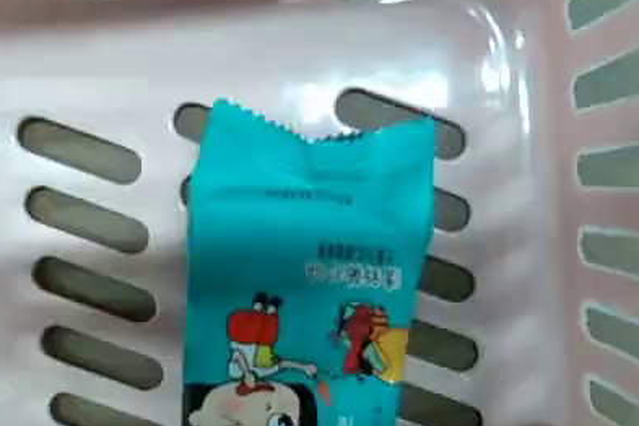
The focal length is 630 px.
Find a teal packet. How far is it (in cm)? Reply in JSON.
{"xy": [309, 230], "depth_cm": 12.8}
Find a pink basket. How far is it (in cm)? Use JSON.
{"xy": [617, 25], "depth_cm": 11.5}
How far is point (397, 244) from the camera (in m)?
0.126
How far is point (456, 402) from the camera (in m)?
0.163
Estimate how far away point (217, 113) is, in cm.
14.0
